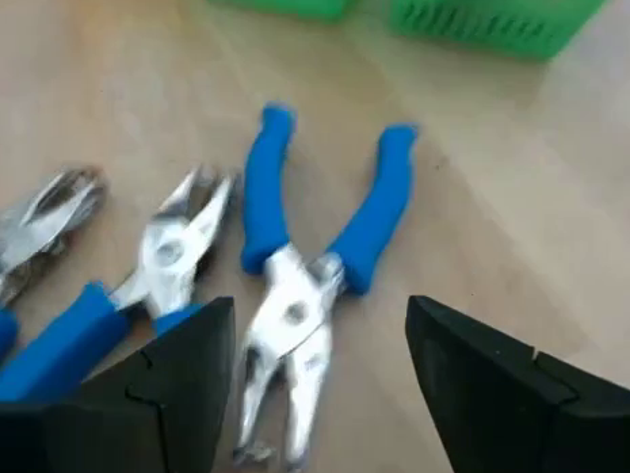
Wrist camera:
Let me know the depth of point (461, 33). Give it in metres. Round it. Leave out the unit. 0.24
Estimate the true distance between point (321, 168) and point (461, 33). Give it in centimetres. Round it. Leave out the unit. 12
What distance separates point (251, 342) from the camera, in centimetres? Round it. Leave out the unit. 13
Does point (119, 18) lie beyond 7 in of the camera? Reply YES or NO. YES
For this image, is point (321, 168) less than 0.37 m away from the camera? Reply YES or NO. YES
